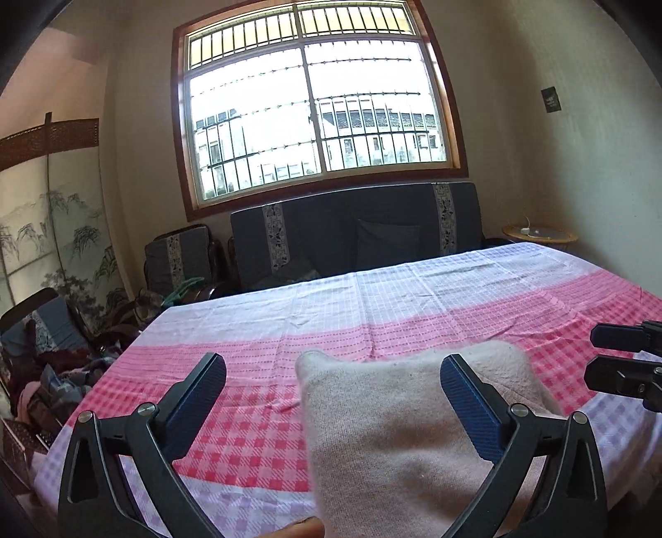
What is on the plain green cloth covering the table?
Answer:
The cloth covering the table isn't plain green; it is checked in pink, white and pale purple.
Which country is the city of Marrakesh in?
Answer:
Marrakesh is in Morocco.
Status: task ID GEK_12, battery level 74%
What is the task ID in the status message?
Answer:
GEK_12
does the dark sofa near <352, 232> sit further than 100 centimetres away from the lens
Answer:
Yes
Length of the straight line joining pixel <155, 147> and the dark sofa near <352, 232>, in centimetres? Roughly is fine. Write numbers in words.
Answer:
One hundred sixty-four centimetres
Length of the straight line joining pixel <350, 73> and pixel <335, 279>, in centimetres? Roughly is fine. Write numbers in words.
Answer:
One hundred eighty centimetres
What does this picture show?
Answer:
Black gripper jaws are over a folded cloth on a covered table, in a room with dark seating and a large barred window.
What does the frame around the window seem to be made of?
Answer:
Brown wood
